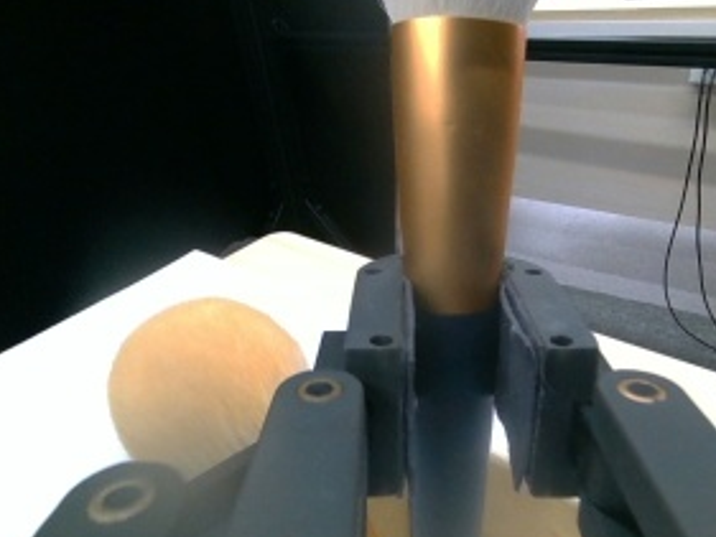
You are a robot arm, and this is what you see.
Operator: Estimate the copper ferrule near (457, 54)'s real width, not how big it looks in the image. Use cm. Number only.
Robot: 1.9
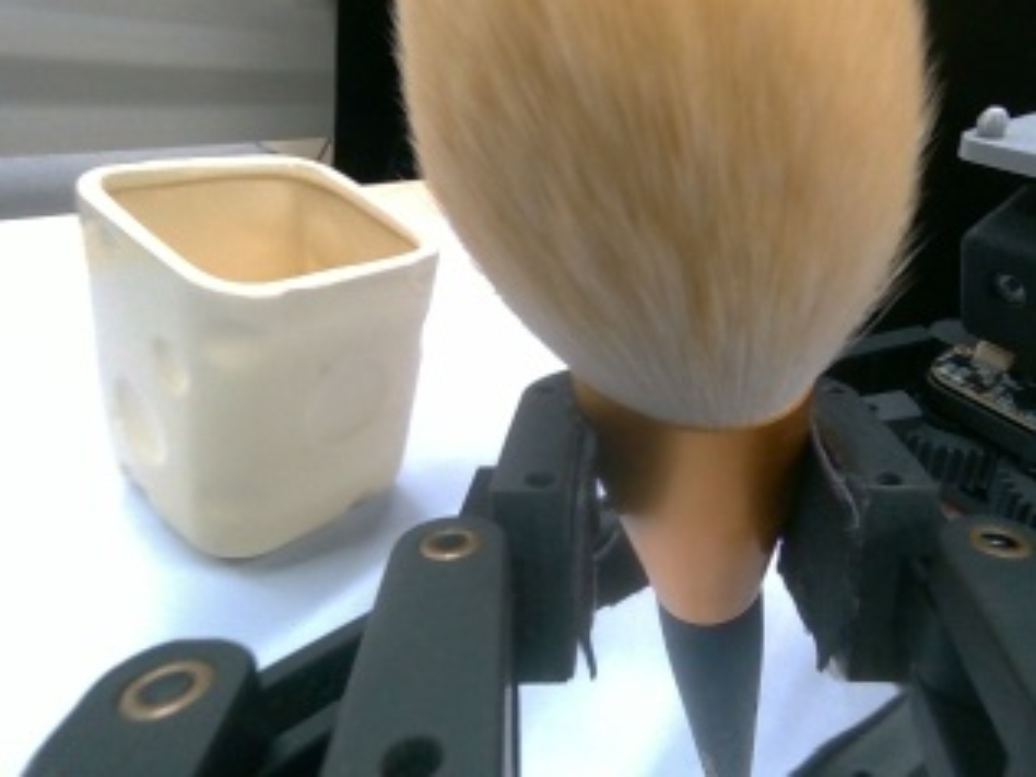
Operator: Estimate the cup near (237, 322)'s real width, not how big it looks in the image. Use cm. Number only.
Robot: 9.8
